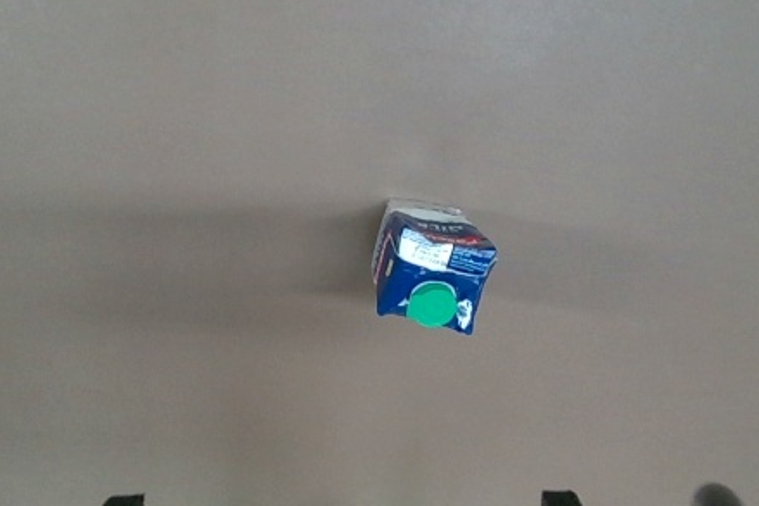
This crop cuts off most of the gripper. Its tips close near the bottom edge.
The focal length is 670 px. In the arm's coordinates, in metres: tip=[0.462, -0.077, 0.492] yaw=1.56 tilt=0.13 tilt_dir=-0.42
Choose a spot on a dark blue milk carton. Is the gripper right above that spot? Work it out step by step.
Dark blue milk carton: at (431, 258)
Spot straight below the gripper: (392, 232)
Error right in the image ~ 0.028 m
Error up in the image ~ -0.007 m
Image right, in the arm's axes = (cos(yaw), sin(yaw)) = (cos(1.56), sin(1.56)) = (0.011, 1.000)
Image up, in the arm's axes = (-sin(yaw), cos(yaw)) = (-1.000, 0.011)
Move = error right * image right + error up * image up = 0.028 * (0.011, 1.000) + (-0.007) * (-1.000, 0.011) = (0.007, 0.028) m
New position = tip + move = (0.462, -0.077) + (0.007, 0.028) = (0.469, -0.049) m
Length of the move = sqrt(0.007**2 + 0.028**2) = 0.029 m
Lined up (within 0.02 m)? 0.029 >= 0.02, so no
